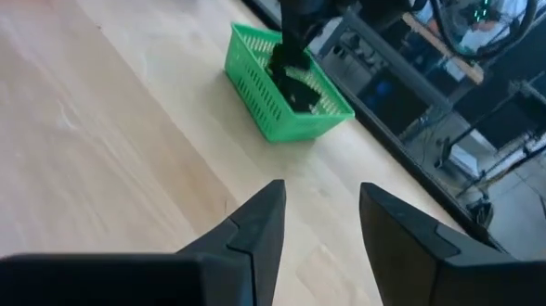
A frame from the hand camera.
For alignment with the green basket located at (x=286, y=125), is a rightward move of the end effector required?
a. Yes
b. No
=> b
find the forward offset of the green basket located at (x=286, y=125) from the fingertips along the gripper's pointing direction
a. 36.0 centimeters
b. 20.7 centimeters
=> b
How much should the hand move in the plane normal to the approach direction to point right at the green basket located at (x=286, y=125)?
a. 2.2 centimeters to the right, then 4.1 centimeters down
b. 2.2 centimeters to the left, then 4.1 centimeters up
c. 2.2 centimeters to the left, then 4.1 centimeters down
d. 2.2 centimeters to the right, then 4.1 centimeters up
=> c
